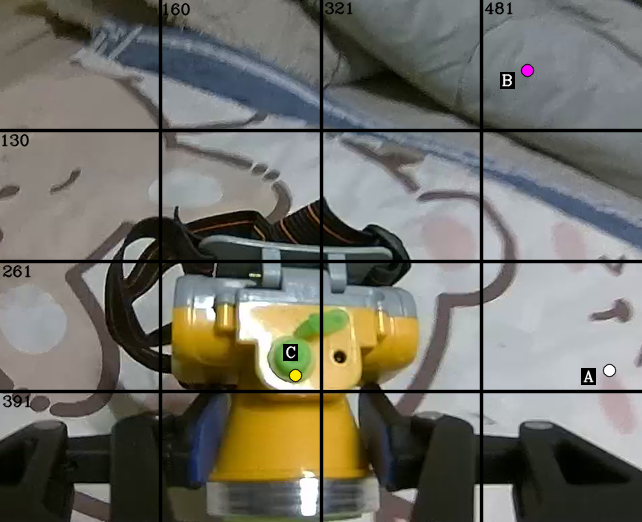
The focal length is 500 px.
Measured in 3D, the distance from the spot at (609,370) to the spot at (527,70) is 0.352 m.
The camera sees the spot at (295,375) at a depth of 0.106 m.
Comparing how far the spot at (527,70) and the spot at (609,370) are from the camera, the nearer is the spot at (609,370).
